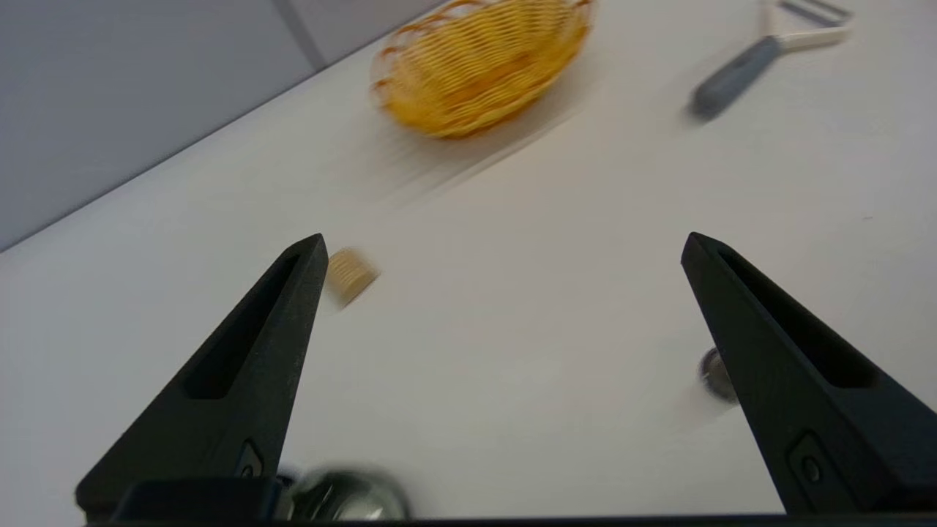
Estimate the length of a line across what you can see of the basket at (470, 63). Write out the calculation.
Real size ≈ 15.2 cm
Opposite edges: (372, 69), (563, 69)
Size in the image = 563 − 372 = 191 px
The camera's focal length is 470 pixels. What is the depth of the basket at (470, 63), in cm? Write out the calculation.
Distance = focal length × real size / size in the image = 470 × 15.2 / 191 = 37.4 cm
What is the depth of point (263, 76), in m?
0.430
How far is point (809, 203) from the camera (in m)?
0.324
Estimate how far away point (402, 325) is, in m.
0.338
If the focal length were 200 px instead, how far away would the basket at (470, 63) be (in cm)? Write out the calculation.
Distance = focal length × real size / size in the image = 200 × 15.2 / 191 = 15.9 cm
